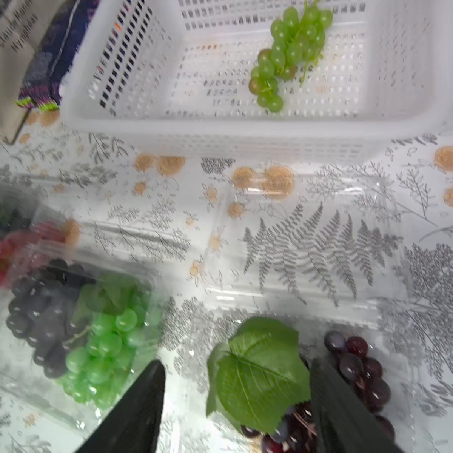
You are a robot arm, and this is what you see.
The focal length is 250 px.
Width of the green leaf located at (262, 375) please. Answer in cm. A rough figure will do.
7 centimetres

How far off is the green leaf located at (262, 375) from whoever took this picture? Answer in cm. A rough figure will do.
19 centimetres

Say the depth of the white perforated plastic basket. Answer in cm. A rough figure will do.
37 centimetres

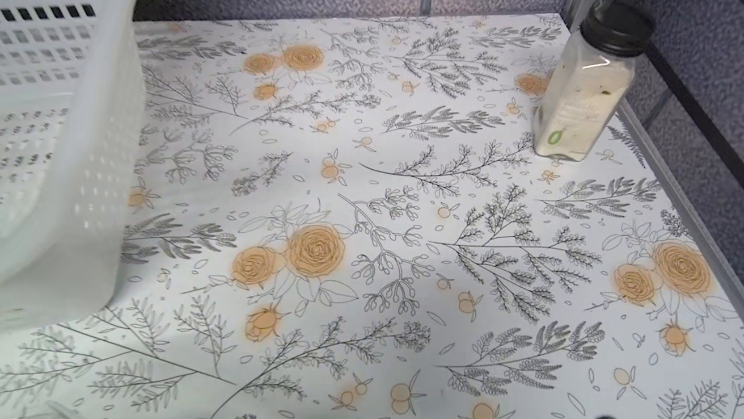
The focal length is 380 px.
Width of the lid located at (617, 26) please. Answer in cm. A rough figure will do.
4 centimetres

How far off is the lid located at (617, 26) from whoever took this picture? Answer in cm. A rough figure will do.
25 centimetres

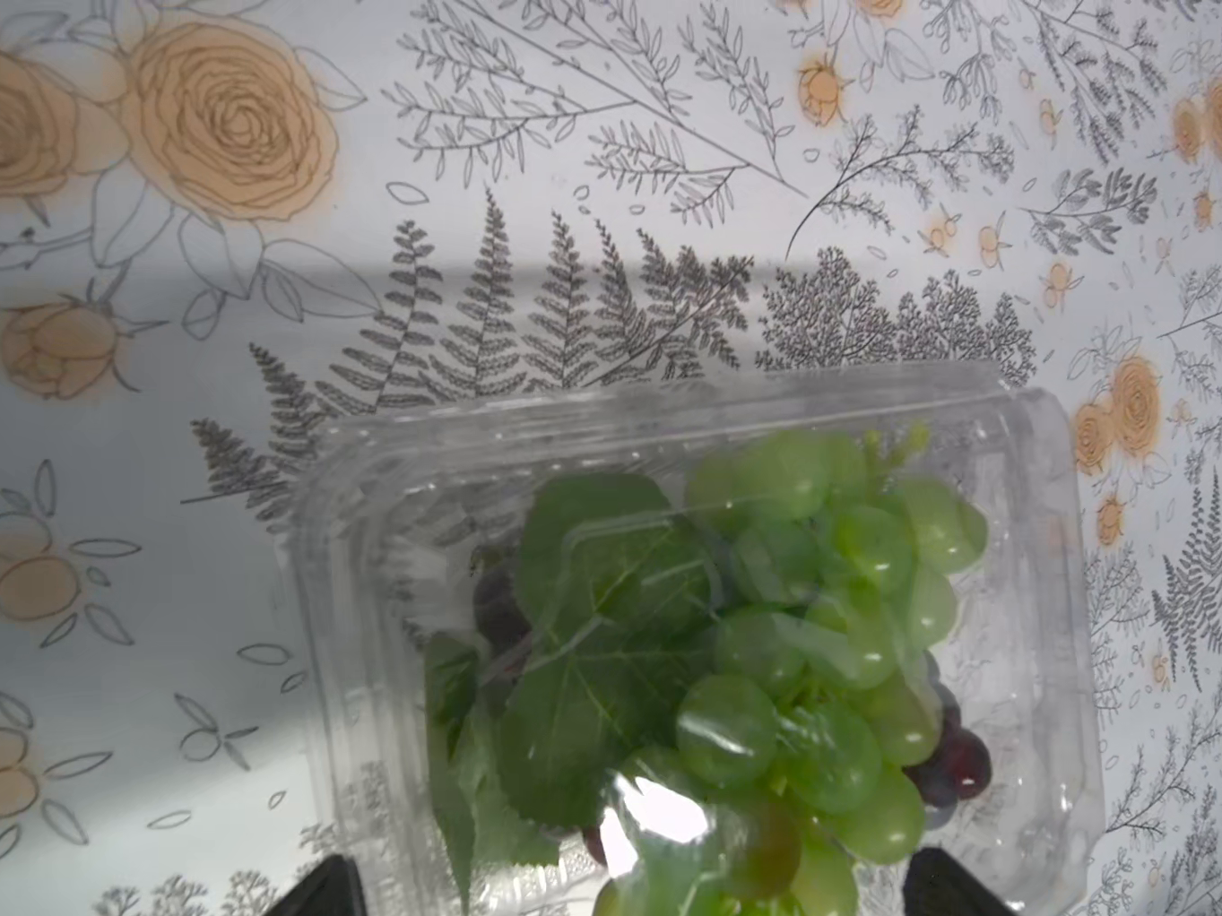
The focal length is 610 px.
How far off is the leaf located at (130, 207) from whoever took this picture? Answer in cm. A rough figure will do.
12 centimetres

